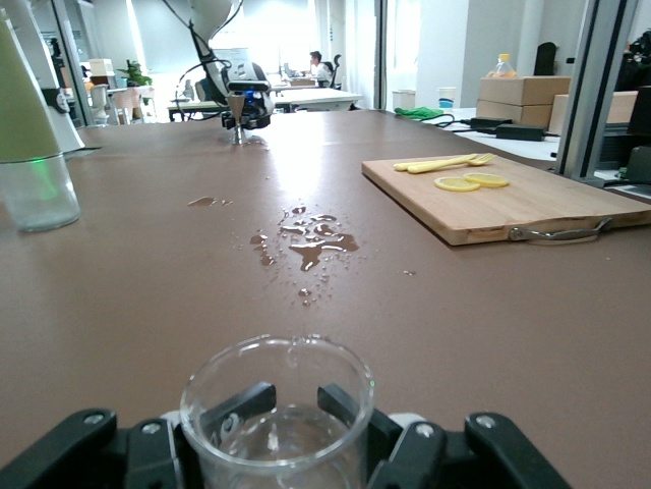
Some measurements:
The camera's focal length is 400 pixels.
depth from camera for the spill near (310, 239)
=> 41.4 cm
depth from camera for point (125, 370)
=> 23.8 cm
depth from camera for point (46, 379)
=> 23.3 cm
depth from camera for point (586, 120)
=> 53.1 cm
